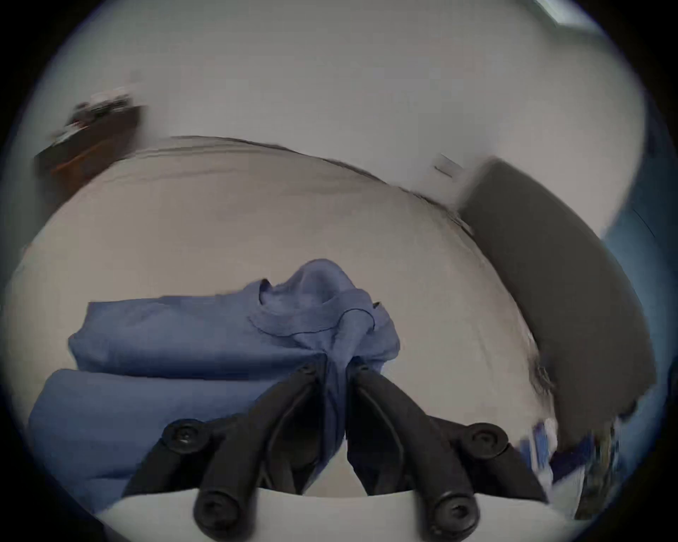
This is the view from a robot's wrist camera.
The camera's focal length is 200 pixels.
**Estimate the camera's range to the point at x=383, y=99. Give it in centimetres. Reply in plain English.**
The depth of the point at x=383, y=99 is 75.1 centimetres.

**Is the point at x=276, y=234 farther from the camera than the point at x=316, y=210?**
No

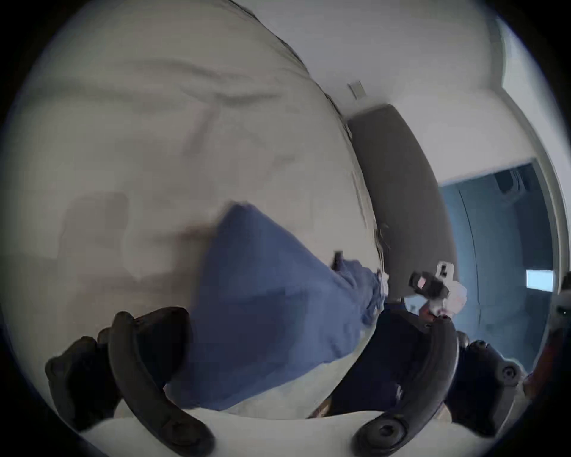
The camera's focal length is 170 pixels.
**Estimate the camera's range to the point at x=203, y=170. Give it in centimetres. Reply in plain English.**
The depth of the point at x=203, y=170 is 12.4 centimetres.

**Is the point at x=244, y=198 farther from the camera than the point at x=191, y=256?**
Yes

